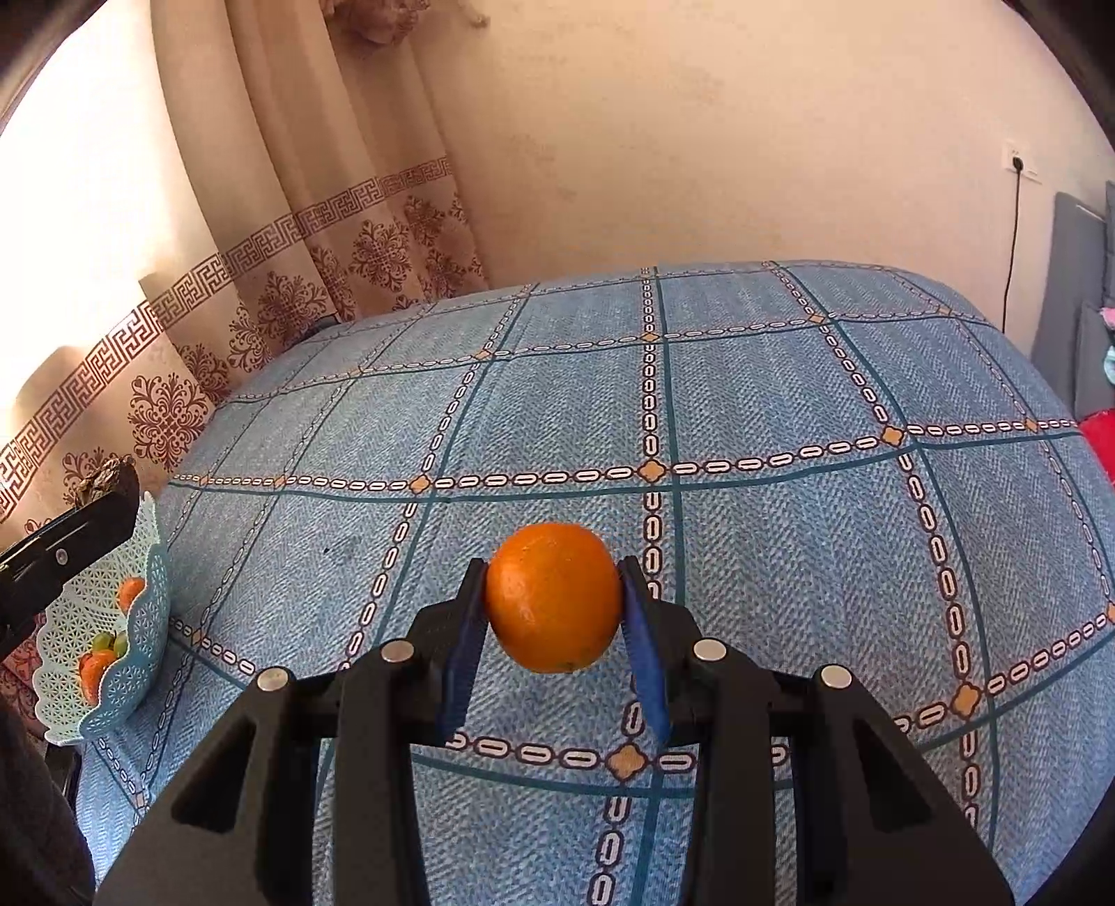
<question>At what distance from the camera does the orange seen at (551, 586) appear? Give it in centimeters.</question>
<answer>Looks like 10.0 cm.</answer>
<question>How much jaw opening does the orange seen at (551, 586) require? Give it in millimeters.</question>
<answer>Looks like 35 mm.</answer>
